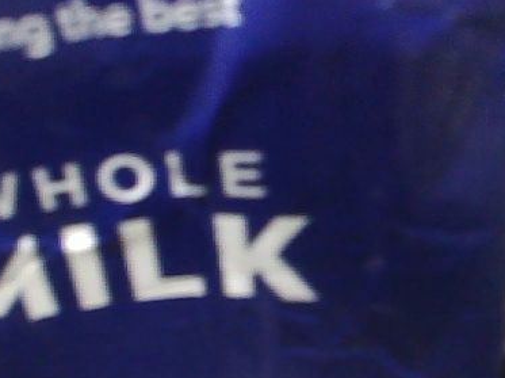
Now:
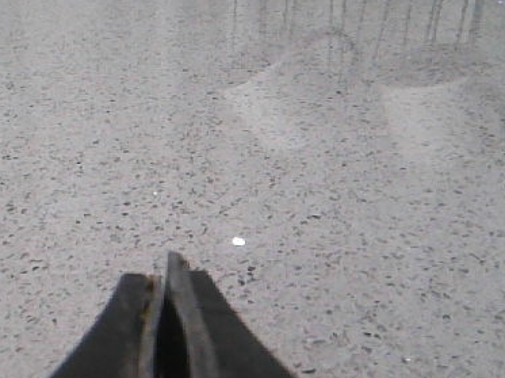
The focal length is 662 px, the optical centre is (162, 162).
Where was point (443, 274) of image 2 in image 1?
out of view
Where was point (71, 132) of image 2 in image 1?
out of view
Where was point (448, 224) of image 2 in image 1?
out of view
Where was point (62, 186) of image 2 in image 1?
out of view
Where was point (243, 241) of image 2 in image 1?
out of view
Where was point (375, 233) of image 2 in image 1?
out of view
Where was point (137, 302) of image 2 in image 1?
on the gripper
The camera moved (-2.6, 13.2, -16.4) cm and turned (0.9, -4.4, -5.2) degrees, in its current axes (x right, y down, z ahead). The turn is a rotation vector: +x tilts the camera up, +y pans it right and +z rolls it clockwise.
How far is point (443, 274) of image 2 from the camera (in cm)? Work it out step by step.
Match in image 1: out of view, so can't triangulate
Depth: about 22.2 cm
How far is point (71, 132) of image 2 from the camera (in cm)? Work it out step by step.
Match in image 1: out of view, so can't triangulate
Depth: about 31.7 cm
